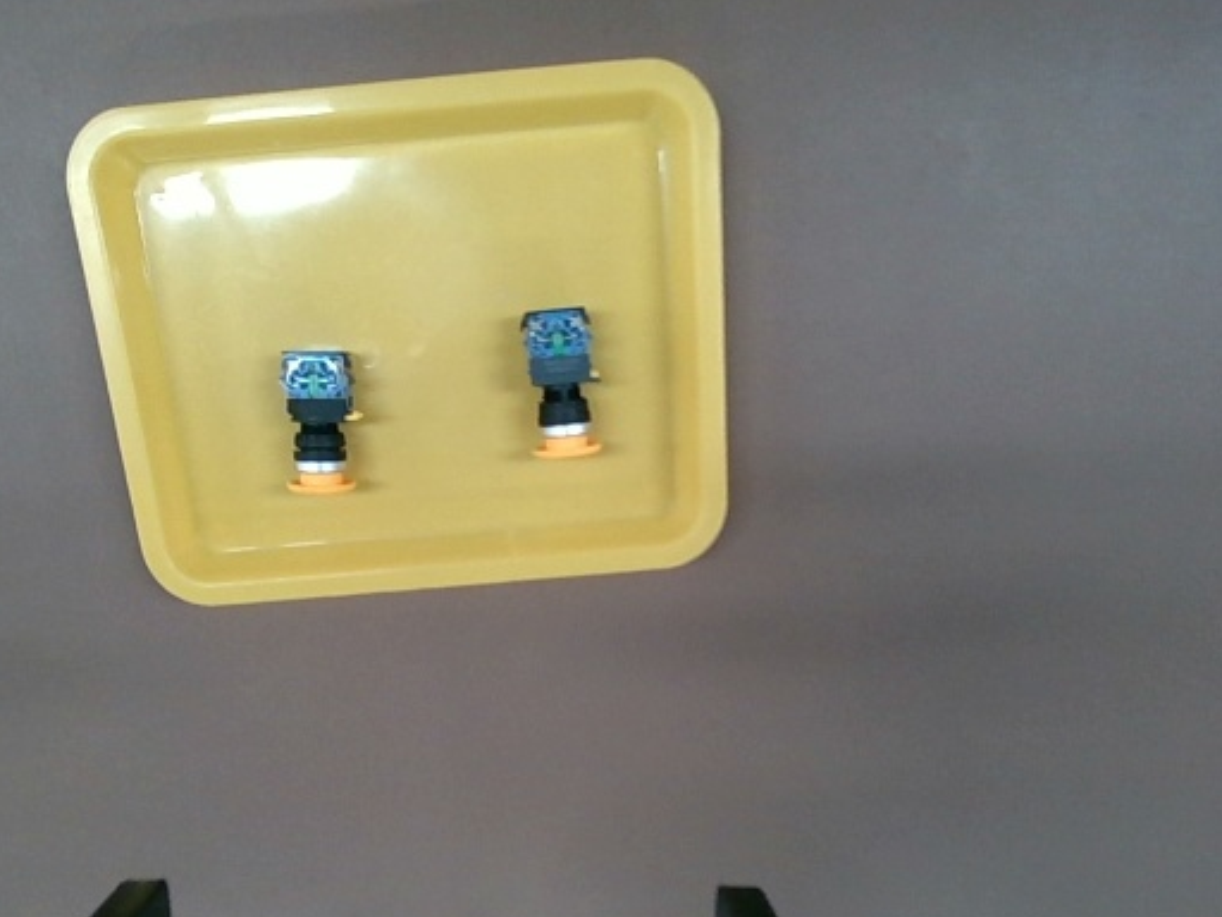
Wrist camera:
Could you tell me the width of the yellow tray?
33.8 centimeters.
